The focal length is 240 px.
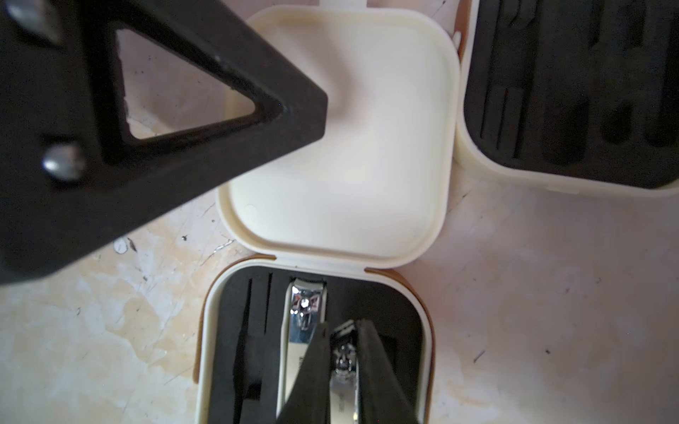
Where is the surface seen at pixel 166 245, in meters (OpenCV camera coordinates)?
(-0.100, 0.020, 0.137)

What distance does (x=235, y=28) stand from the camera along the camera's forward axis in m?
0.06

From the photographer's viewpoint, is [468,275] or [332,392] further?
[468,275]

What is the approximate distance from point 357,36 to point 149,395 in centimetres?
21.1

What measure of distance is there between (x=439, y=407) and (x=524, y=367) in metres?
0.05

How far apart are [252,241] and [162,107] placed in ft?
0.32

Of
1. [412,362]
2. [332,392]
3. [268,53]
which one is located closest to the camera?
[268,53]

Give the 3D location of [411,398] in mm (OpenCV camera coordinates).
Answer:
(34, 82, 111)

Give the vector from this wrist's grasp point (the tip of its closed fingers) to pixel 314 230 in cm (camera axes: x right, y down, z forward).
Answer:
(-1.3, -4.1, 2.0)

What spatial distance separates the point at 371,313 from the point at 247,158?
3.33 inches

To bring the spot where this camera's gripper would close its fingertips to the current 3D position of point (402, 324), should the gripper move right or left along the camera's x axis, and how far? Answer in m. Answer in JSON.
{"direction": "right", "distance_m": 0.029}

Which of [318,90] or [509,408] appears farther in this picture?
[509,408]

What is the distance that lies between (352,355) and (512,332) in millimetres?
90

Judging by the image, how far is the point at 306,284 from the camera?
115 millimetres

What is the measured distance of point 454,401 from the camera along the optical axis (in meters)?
0.12

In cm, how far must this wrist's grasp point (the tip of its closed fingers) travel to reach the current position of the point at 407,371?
4.1

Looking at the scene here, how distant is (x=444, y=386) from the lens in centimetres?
12.3

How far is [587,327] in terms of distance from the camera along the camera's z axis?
118 millimetres

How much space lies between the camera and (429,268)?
125 mm

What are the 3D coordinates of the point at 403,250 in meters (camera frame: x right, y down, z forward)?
(0.030, 0.018, 0.113)

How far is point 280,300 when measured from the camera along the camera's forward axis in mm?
116

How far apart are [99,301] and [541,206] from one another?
25.1 centimetres

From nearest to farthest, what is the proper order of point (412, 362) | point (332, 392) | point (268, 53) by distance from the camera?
point (268, 53) → point (332, 392) → point (412, 362)

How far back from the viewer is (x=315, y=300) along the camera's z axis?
11.4 centimetres

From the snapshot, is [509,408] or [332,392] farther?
[509,408]

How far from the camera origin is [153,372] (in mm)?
136

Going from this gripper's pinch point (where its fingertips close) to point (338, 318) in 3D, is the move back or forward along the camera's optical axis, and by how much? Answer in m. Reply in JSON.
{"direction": "forward", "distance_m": 0.020}
